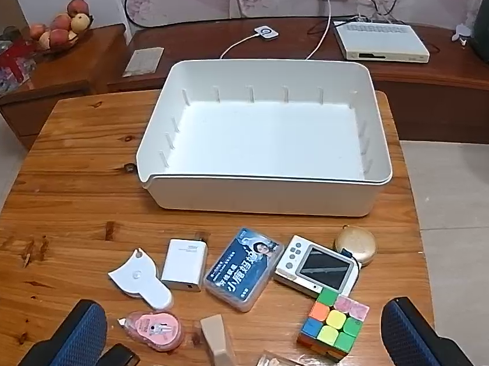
To centre the pink correction-tape dispenser in the photo, should the pink correction-tape dispenser be slid right or left, as seen from the camera?
=> right
If a gradient fades the image to black at its top edge, which of the pink correction-tape dispenser or the white charger block @ (185, 264) would be dimmed more?
=> the white charger block
Which side edge, left or right, could the fruit bowl @ (62, 27) reach only after the longer sideways trip?
=> right
Bucketing x into two bins where bin 0 is the right half, which does the round gold case @ (356, 246) fall in, column 1 or column 0?
=> column 0
Tearing strips off a print of this image starting at its top, which of the beige wedge-shaped block @ (218, 342) or the white fan-shaped gadget is torn away first?
=> the white fan-shaped gadget
If someone behind the camera can't find the beige wedge-shaped block @ (218, 342), should I say check to the right or left of the white fan-shaped gadget?
=> right
